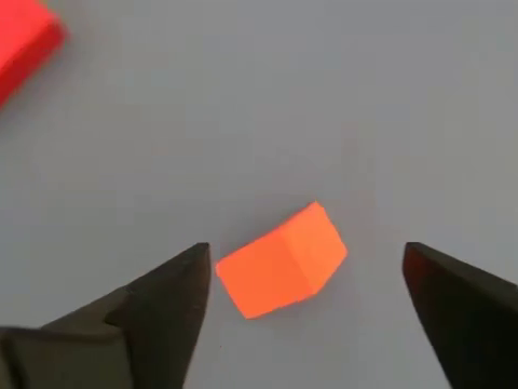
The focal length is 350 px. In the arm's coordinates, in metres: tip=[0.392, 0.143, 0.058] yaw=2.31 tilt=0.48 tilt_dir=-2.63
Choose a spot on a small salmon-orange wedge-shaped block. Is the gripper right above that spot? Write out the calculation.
Small salmon-orange wedge-shaped block: pixel (282, 263)
Going straight down, the gripper lands at: (291, 251)
Offset right in the picture ~ -0.003 m
Offset up in the picture ~ -0.005 m
Picture right, in the arm's axes = (cos(yaw), sin(yaw)) = (cos(2.31), sin(2.31)) = (-0.674, 0.739)
Picture up, in the arm's axes = (-sin(yaw), cos(yaw)) = (-0.739, -0.674)
Move = offset right * picture right + offset up * picture up = -0.003 * (-0.674, 0.739) + (-0.005) * (-0.739, -0.674) = (0.006, 0.001) m
Goal = tip + move = (0.392, 0.143) + (0.006, 0.001) = (0.398, 0.144) m
Length of the move = sqrt(0.006**2 + 0.001**2) = 0.006 m
Lined up (within 0.02 m)? 0.006 < 0.02, so yes
